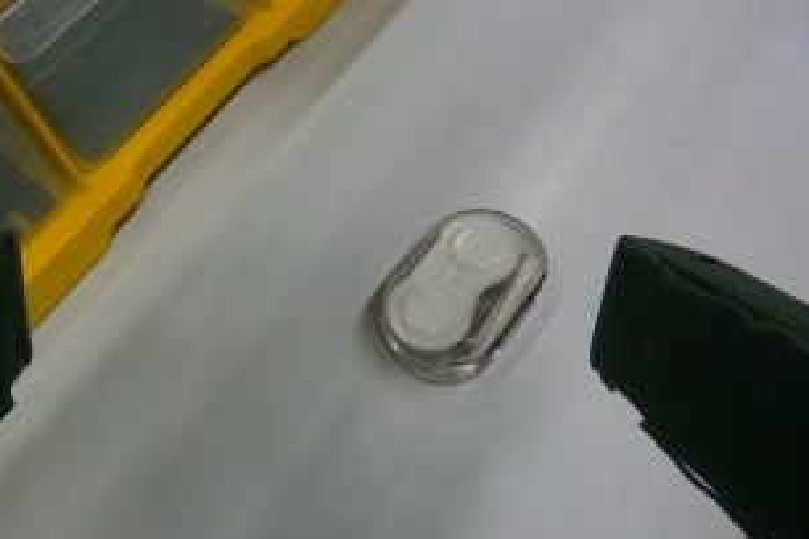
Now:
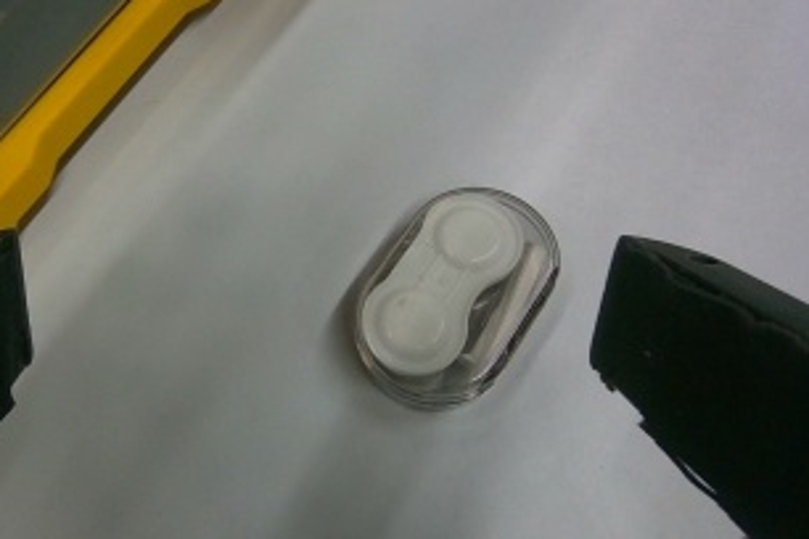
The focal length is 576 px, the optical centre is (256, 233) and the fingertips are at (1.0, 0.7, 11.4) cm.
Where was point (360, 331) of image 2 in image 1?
[386, 316]
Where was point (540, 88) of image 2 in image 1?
[543, 134]
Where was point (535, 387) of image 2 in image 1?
[528, 369]
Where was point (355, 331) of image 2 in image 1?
[382, 316]
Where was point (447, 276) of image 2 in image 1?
[457, 276]
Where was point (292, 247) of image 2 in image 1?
[333, 252]
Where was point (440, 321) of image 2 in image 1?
[449, 311]
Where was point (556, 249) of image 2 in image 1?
[545, 260]
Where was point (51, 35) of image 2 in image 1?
[150, 81]
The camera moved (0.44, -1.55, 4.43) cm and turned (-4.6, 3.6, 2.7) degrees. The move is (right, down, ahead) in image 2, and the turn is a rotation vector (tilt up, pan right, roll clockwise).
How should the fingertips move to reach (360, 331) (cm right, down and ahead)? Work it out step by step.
Same point in image 1: (386, 316)
Lens distortion: small
With the camera's turn undone = (386, 316) rotated by (4.6, -3.6, -2.7) degrees = (350, 263)
Disparity in y = 263 - 331 = -68 px
Pixels from centre = 263 - 233 = 30 px
Depth = (focal length · move down - pixels from centre · move ahead) / disparity = (576 · (-1.55) - 30 · 4.43) / (-68) = (-892.8 - 132.9) / (-68) = -1025.7 / (-68) = 15.1 cm
Right of the camera = (x - centre x) · depth / focal length = (360 - 256) · 15.1 / 576 = 2.7 cm
Down from the camera = (y - centre y) · depth / focal length = (331 - 233) · 15.1 / 576 = 2.6 cm
Offset = (right, down, depth) - fingertips = (2.7, 2.6, 15.1) - (1.0, 0.7, 11.4) = (1.7, 1.9, 3.7) cm
Is that point where the fingertips would close? no
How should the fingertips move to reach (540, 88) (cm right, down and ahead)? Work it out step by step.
Same point in image 1: (543, 134)
Lens distortion: small
With the camera's turn undone = (543, 134) rotated by (4.6, -3.6, -2.7) degrees = (498, 77)
Disparity in x = 498 - 540 = -42 px
Pixels from centre = 498 - 256 = 242 px
Depth = (focal length · move right - pixels from centre · move ahead) / disparity = (576 · 0.44 - 242 · 4.43) / (-42) = (253.44 - 1072.06) / (-42) = -818.62 / (-42) = 19.5 cm
Right of the camera = (x - centre x) · depth / focal length = (540 - 256) · 19.5 / 576 = 9.6 cm
Down from the camera = (y - centre y) · depth / focal length = (88 - 233) · 19.5 / 576 = -4.9 cm
Offset = (right, down, depth) - fingertips = (9.6, -4.9, 19.5) - (1.0, 0.7, 11.4) = (8.6, -5.6, 8.1) cm
Is that point where the fingertips would close? no
